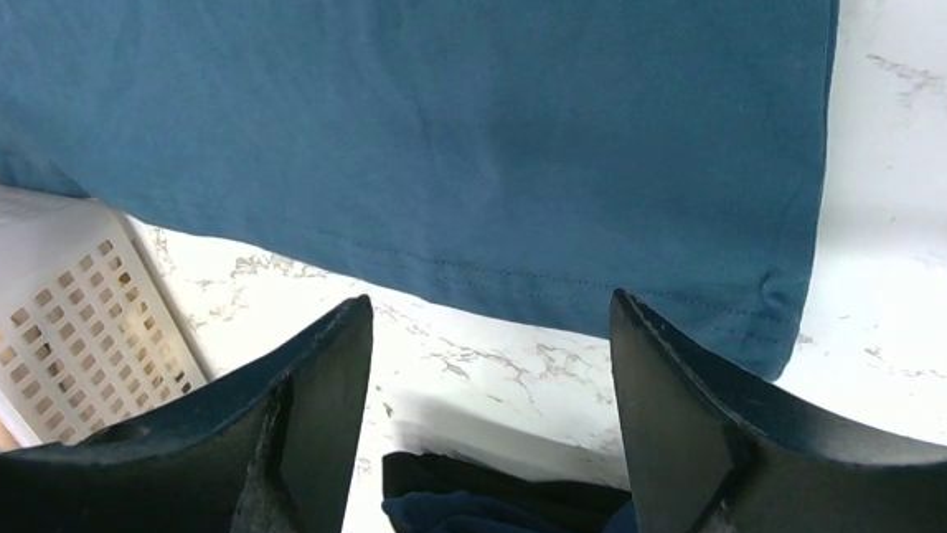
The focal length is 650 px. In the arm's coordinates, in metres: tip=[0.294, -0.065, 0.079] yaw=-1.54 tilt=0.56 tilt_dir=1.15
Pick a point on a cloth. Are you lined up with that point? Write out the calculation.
Cloth: at (573, 505)
Spot straight below the gripper: (598, 172)
Gap right in the image ≈ 0.009 m, ignoring height (the point only appears left of the landing spot because of the viewpoint)
Gap up in the image ≈ -0.161 m
Image right, in the arm's axes = (cos(yaw), sin(yaw)) = (cos(-1.54), sin(-1.54)) = (0.031, -1.000)
Image up, in the arm's axes = (-sin(yaw), cos(yaw)) = (1.000, 0.031)
Move = gap right * image right + gap up * image up = 0.009 * (0.031, -1.000) + (-0.161) * (1.000, 0.031) = (-0.161, -0.014) m
New position = tip + move = (0.294, -0.065) + (-0.161, -0.014) = (0.133, -0.079) m
Distance to move = sqrt((-0.161)^2 + (-0.014)^2) = 0.162 m
Lined up (within 0.02 m)? 0.162 >= 0.02, so no
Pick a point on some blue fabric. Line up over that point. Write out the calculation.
Blue fabric: at (504, 75)
Spot straight below the gripper: (598, 172)
Gap right in the image ≈ -0.032 m
Gap up in the image ≈ 0.025 m
Image right, in the arm's axes = (cos(yaw), sin(yaw)) = (cos(-1.54), sin(-1.54)) = (0.031, -1.000)
Image up, in the arm's axes = (-sin(yaw), cos(yaw)) = (1.000, 0.031)
Move = gap right * image right + gap up * image up = -0.032 * (0.031, -1.000) + 0.025 * (1.000, 0.031) = (0.024, 0.033) m
New position = tip + move = (0.294, -0.065) + (0.024, 0.033) = (0.318, -0.032) m
Distance to move = sqrt(0.024^2 + 0.033^2) = 0.041 m
Lined up to begin with (within 0.02 m)? 0.041 >= 0.02, so no
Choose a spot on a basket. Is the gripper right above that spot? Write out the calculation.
Basket: at (75, 347)
Spot straight below the gripper: (598, 172)
Gap right in the image ≈ -0.238 m
Gap up in the image ≈ -0.136 m
Image right, in the arm's axes = (cos(yaw), sin(yaw)) = (cos(-1.54), sin(-1.54)) = (0.031, -1.000)
Image up, in the arm's axes = (-sin(yaw), cos(yaw)) = (1.000, 0.031)
Move = gap right * image right + gap up * image up = -0.238 * (0.031, -1.000) + (-0.136) * (1.000, 0.031) = (-0.143, 0.234) m
New position = tip + move = (0.294, -0.065) + (-0.143, 0.234) = (0.151, 0.169) m
Distance to move = sqrt((-0.143)^2 + 0.234^2) = 0.274 m
Lined up (within 0.02 m)? 0.274 >= 0.02, so no
